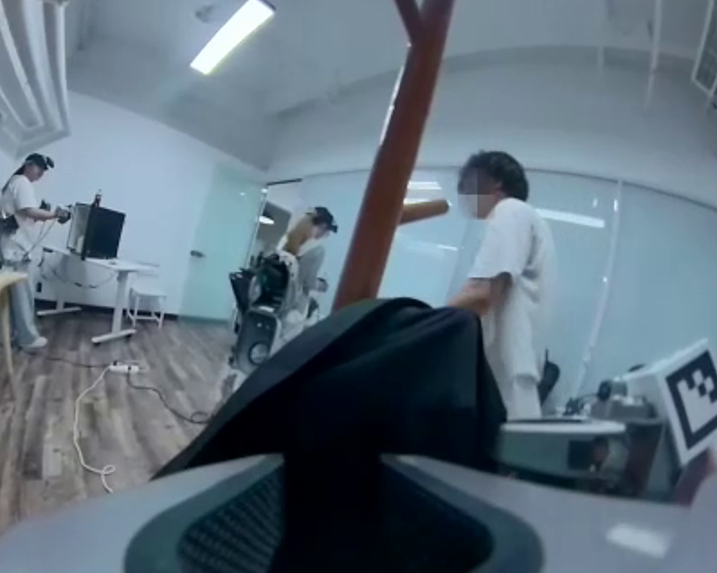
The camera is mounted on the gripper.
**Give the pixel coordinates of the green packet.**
No green packet in this image.

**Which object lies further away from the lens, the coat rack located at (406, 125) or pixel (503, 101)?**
pixel (503, 101)

